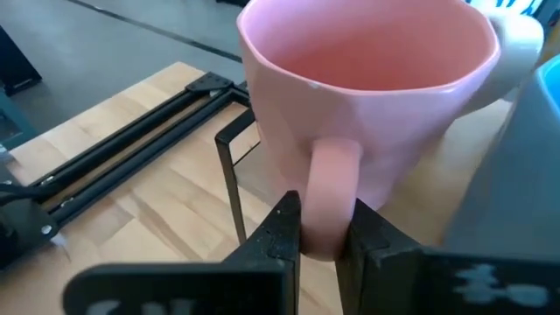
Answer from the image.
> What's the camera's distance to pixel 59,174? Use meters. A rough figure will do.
approximately 0.36 meters
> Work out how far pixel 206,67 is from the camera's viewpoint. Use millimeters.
approximately 2122 millimeters
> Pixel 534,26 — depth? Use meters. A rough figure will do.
approximately 0.13 meters
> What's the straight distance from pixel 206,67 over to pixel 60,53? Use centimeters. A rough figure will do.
approximately 122 centimeters
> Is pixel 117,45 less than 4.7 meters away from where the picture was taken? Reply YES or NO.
YES
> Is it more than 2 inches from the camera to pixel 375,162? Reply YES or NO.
YES
